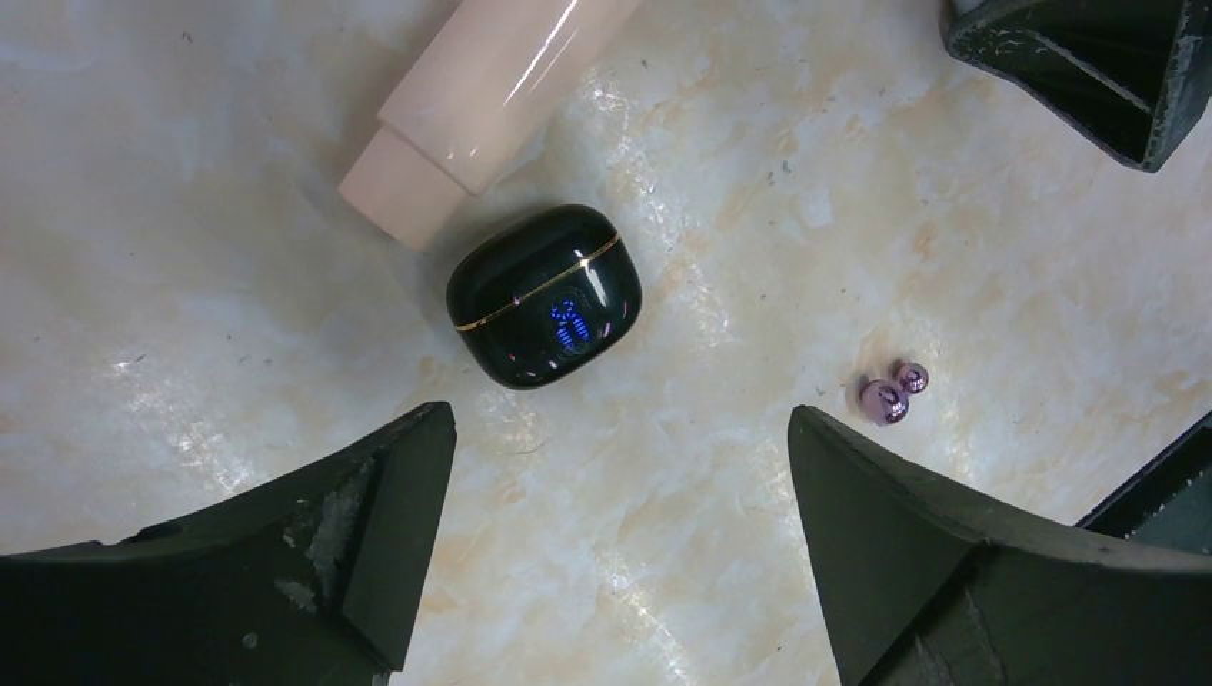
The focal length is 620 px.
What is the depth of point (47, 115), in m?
0.137
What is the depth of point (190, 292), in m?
0.156
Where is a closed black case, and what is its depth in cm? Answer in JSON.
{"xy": [545, 296], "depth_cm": 16.7}
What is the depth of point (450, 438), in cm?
14.6
